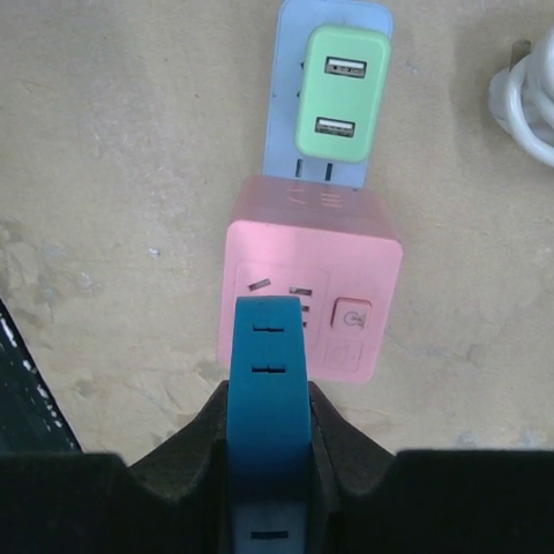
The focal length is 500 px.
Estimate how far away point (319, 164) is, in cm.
21.1
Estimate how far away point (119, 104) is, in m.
0.231
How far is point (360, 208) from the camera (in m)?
0.188
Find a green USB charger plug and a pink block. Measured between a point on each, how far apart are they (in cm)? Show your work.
Green USB charger plug: at (347, 54), depth ~ 15.0 cm
Pink block: at (313, 251), depth ~ 16.6 cm
Offset in the image plane ~ 5.9 cm
Depth offset = 16.6 - 15.0 = 1.6 cm
Distance = sqrt(offset in the image plane**2 + depth offset**2) = sqrt(5.9**2 + 1.6**2) = 6.1 cm
